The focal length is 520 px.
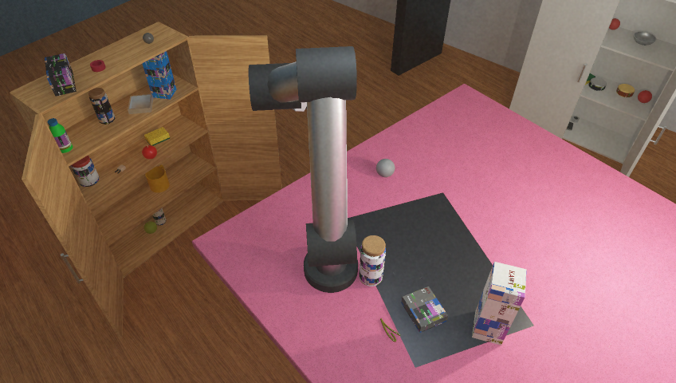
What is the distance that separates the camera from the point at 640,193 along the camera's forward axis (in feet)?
5.059

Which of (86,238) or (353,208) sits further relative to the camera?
(86,238)

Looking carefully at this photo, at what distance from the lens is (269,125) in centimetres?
232.1

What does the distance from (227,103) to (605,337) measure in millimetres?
1658

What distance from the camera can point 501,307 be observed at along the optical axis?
1.100 meters

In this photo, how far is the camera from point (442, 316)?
4.003ft

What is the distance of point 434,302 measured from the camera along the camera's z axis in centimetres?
124.7

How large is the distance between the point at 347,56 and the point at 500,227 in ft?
2.351

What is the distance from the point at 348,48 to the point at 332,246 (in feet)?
1.483

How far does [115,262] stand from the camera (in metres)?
2.244

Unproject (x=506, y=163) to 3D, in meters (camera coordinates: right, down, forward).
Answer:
(0.529, -0.089, 1.628)

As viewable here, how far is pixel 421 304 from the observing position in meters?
1.242

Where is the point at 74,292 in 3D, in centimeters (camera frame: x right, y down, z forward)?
(-116.1, 44.4, 228.7)

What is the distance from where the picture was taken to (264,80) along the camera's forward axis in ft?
3.835

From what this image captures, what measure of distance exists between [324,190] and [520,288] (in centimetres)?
46.0

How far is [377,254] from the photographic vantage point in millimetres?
1211

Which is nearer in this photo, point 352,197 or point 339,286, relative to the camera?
point 339,286

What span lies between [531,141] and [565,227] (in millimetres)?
363

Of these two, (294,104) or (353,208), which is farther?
(353,208)

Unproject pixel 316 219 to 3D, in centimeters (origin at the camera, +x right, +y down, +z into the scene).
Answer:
(-5.0, 6.3, 119.6)

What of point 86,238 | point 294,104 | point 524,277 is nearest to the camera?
point 524,277

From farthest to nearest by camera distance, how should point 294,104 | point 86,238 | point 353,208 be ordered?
point 86,238 > point 353,208 > point 294,104

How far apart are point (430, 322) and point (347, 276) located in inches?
8.91
